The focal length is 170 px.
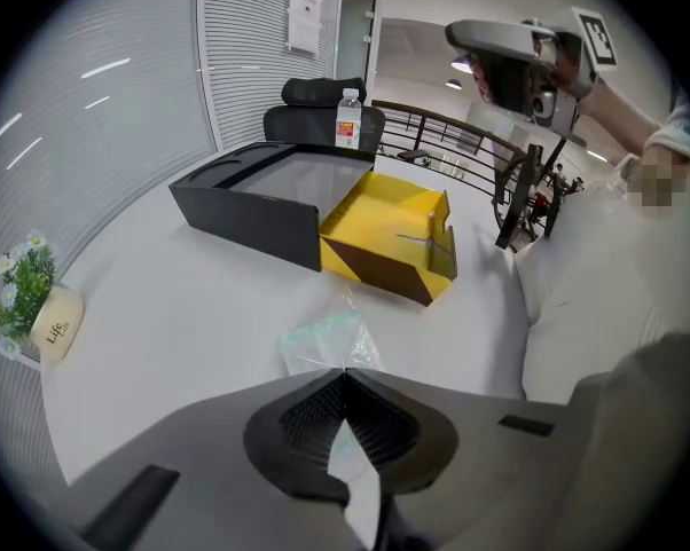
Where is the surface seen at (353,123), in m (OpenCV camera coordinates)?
(0.023, -0.420, 0.386)

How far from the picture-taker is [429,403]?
0.053 m

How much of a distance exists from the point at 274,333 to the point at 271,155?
0.856 feet

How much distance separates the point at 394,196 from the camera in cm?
28.1

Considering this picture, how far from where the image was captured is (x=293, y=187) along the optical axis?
186mm

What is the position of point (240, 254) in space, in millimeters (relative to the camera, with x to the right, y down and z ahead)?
(-133, -27, 199)

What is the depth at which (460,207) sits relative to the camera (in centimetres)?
32.8

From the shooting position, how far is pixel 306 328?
151mm

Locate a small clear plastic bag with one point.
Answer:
(326, 336)

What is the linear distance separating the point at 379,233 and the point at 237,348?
0.218 metres

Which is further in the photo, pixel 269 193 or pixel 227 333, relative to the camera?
pixel 269 193

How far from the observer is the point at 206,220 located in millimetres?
196

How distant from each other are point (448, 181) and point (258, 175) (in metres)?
0.493

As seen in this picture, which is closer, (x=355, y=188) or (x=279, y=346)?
(x=279, y=346)

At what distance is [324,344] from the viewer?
0.146m

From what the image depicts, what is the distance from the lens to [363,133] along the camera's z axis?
617 millimetres

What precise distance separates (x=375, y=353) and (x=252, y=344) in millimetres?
111

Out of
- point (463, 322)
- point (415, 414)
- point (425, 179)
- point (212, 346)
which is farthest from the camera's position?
point (425, 179)
